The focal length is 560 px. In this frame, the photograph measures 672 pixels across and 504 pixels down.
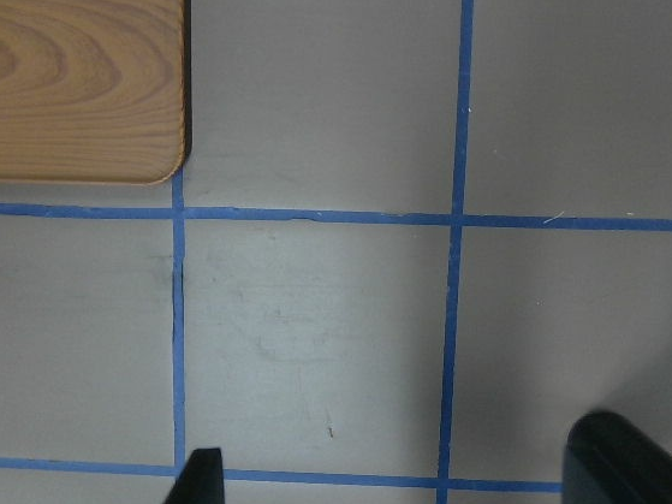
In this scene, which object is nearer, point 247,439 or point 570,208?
point 570,208

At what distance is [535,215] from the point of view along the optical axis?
0.47m

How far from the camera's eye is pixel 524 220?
472 mm

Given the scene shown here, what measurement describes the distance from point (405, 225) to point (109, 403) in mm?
313

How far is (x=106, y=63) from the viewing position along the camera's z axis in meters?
0.47

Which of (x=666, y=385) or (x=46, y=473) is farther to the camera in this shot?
(x=46, y=473)

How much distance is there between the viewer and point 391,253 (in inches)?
18.96

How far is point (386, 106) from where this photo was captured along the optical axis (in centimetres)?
46.8

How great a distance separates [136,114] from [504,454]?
439mm

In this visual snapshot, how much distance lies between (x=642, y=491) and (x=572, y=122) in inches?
11.21

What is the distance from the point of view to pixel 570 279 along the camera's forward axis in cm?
47.5

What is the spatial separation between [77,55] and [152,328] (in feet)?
0.80

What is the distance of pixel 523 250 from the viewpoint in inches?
18.70

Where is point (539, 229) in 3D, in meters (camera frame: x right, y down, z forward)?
(0.174, -0.020, 0.472)

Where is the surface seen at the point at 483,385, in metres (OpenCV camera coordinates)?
(0.131, 0.118, 0.490)

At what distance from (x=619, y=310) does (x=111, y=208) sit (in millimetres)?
451

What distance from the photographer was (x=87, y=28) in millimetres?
473

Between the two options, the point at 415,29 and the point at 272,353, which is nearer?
the point at 415,29

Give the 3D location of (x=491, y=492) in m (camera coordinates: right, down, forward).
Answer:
(0.141, 0.218, 0.500)

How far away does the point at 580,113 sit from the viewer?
0.46 metres

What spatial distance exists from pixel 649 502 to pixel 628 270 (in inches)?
7.71
